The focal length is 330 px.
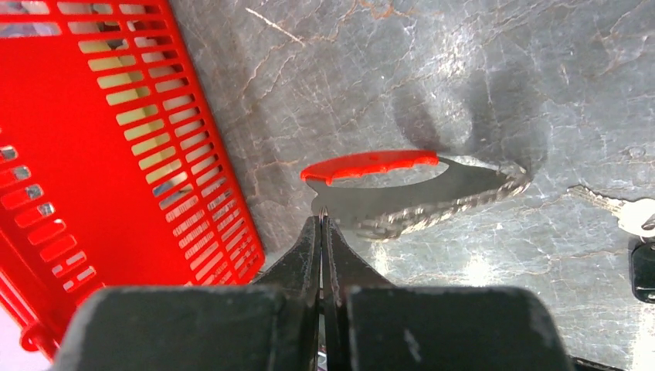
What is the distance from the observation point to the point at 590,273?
24.1 centimetres

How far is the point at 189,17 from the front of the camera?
344 mm

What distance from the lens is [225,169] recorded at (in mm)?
405

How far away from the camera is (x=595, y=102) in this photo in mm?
194

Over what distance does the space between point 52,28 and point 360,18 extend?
0.238 metres

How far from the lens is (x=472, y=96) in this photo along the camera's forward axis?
229 mm

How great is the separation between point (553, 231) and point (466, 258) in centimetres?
7.4

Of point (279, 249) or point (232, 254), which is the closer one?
point (232, 254)

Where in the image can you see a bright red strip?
[371, 164]

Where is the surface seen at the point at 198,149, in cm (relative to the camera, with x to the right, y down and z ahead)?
(-14.3, -4.1, 37.4)

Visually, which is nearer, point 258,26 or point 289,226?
point 258,26

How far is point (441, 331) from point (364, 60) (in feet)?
0.839

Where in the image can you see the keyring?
[463,182]

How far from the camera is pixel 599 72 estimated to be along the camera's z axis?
0.187 m

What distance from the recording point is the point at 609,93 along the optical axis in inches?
7.43

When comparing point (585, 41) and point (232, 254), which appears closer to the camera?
point (585, 41)

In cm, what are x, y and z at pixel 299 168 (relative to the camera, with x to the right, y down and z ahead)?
(-2.9, -1.9, 35.7)

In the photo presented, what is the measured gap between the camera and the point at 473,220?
273 mm

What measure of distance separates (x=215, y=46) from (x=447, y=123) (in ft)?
0.809
